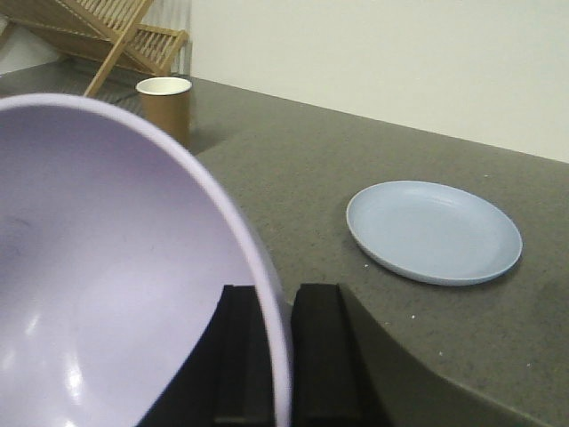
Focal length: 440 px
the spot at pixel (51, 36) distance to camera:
113.7 centimeters
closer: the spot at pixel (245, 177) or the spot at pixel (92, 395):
the spot at pixel (92, 395)
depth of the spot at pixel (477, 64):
84.7 centimeters
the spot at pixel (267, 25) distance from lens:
105.3 centimeters
